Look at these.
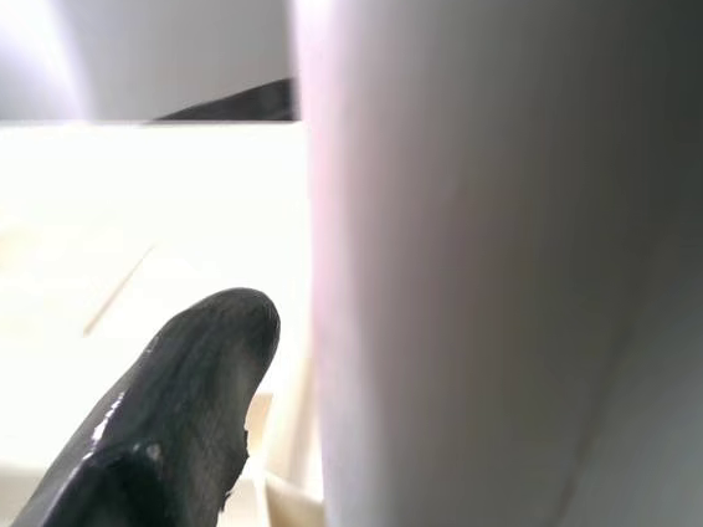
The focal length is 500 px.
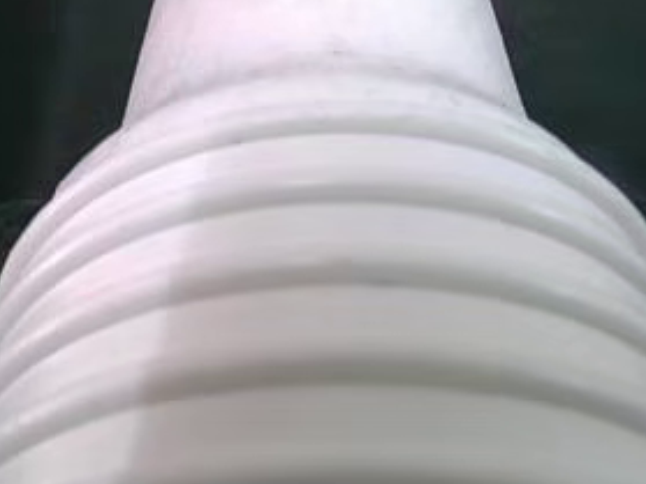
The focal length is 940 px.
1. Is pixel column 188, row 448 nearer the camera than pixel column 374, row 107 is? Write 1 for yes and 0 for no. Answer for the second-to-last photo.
0
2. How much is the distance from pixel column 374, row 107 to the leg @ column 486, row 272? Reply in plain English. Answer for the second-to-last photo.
The leg @ column 486, row 272 lies at a distance from pixel column 374, row 107 of about 21 mm.
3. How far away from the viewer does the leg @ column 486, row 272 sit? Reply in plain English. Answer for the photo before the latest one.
From where the picture was taken, the leg @ column 486, row 272 is about 52 mm away.
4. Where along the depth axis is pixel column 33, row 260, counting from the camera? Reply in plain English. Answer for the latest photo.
From the lens, pixel column 33, row 260 is about 65 mm away.
